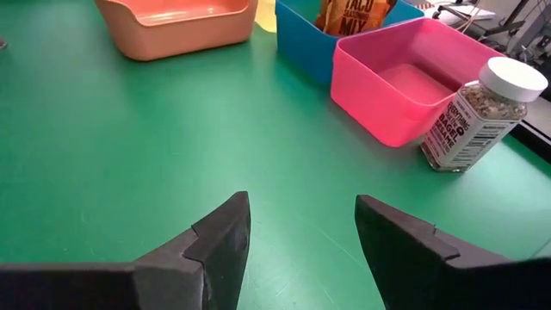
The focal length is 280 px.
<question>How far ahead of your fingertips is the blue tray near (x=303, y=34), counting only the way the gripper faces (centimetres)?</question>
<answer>28.1</answer>
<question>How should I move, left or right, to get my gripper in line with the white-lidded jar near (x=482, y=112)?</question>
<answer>right</answer>
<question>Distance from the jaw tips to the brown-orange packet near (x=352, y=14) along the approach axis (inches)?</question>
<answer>12.1</answer>
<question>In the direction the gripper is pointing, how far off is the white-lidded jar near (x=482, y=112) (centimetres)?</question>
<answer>13.4</answer>
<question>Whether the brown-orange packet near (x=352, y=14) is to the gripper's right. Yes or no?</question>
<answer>Yes.</answer>
